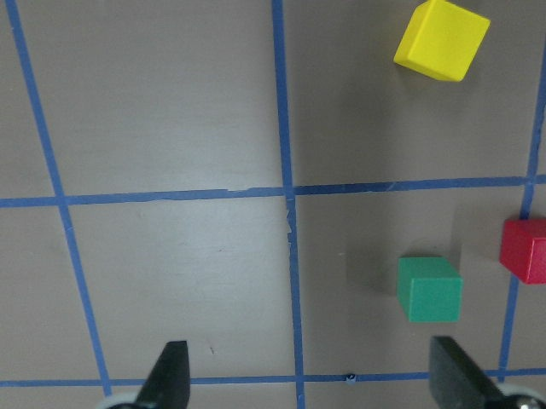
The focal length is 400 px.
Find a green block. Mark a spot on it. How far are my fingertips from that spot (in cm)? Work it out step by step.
Where the fingertips would meet: pixel (306, 347), depth ≈ 16.0 cm
Green block: pixel (429, 291), depth ≈ 38.3 cm
Ahead = object depth - fingertip depth = 38.3 - 16.0 = 22.3 cm
Right of the fingertips ≈ 13.7 cm
Down from the fingertips ≈ 2.6 cm
Straight-line distance = sqrt(ahead^2 + right^2 + down^2) = sqrt(22.3^2 + 13.7^2 + 2.6^2) = 26.3 cm
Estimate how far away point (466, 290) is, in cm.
43.7
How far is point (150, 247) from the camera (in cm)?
43.2
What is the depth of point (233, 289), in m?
0.445
